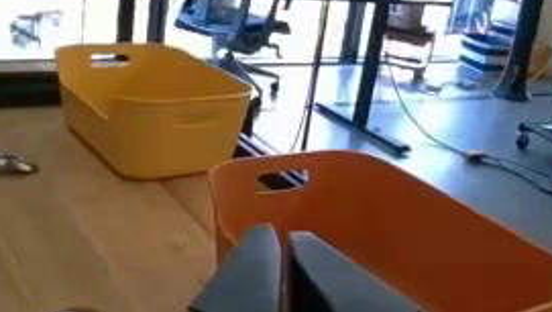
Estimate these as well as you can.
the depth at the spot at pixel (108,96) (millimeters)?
687 millimeters
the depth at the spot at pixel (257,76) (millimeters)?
3869 millimeters
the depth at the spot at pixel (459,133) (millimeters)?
3754 millimeters
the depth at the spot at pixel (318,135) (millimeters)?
3468 millimeters
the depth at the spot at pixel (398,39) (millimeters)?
4391 millimeters
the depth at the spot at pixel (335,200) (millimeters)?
487 millimeters
